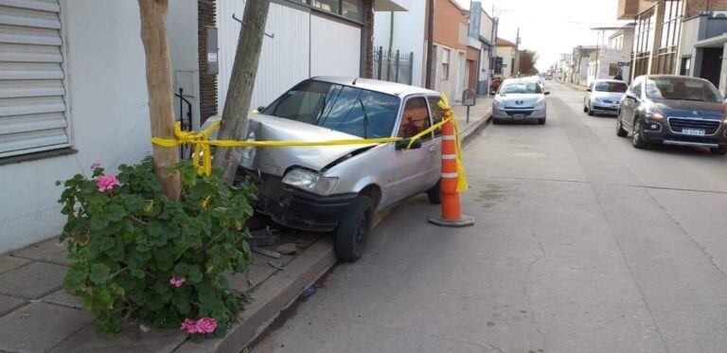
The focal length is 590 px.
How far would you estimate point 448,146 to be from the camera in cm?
693

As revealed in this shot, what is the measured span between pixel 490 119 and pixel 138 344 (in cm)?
2011

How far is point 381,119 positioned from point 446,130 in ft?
3.40

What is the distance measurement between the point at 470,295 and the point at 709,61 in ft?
93.6

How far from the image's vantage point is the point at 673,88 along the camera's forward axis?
14578mm

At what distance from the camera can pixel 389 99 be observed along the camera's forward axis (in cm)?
651

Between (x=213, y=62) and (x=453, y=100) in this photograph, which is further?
(x=453, y=100)

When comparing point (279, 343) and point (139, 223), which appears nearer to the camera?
point (139, 223)

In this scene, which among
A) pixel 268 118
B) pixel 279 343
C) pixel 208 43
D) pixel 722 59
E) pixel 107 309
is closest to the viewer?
pixel 107 309

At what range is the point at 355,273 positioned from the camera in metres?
5.37

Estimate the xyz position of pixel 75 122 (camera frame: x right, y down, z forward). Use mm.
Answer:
(-2671, -500, 5449)

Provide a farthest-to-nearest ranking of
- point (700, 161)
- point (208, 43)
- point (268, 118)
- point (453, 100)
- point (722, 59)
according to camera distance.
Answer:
point (453, 100) → point (722, 59) → point (700, 161) → point (208, 43) → point (268, 118)

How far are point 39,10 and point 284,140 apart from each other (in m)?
2.34

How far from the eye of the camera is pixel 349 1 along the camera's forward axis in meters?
12.9

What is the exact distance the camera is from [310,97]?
21.8 feet

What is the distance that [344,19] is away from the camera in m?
12.5

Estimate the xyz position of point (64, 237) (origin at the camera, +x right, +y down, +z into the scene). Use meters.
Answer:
(-1.76, 0.36, 3.47)

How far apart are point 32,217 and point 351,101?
3291mm

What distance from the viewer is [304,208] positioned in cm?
510

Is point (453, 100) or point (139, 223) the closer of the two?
point (139, 223)

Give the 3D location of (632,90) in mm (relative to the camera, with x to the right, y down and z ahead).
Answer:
(7252, -2319, 15836)

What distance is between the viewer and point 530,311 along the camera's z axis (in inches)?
181

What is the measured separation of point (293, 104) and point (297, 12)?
4042mm
